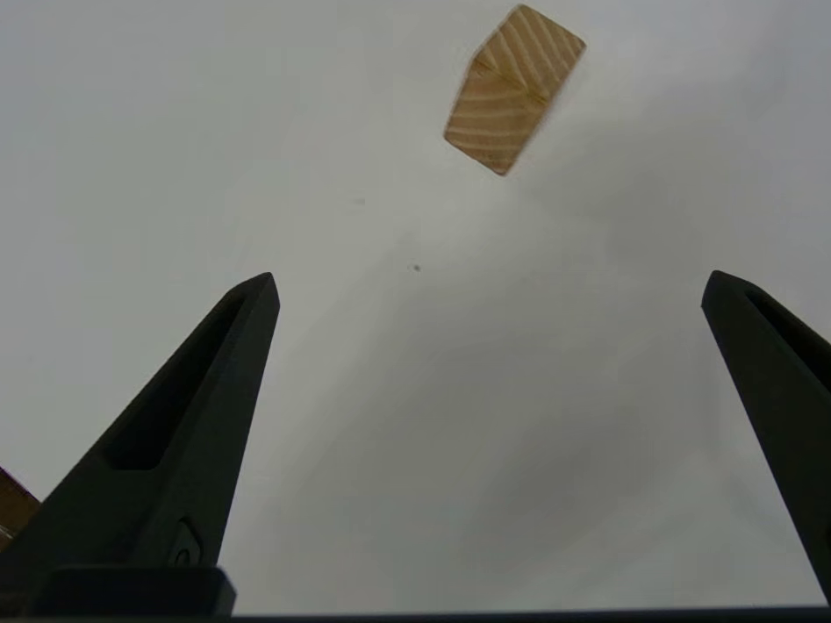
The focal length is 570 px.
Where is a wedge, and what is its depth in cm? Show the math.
Location: (512, 88)
Edge pixels: (470, 64), (548, 111)
Apparent size = √((548 - 470)² + (111 - 64)²) = 91 px
Actual size ≈ 2.7 cm
Depth = focal length × actual size / apparent size = 570 × 2.7 / 91 = 16.9 cm
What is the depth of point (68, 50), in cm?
19.5
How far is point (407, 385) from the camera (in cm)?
21.0
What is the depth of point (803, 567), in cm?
21.0
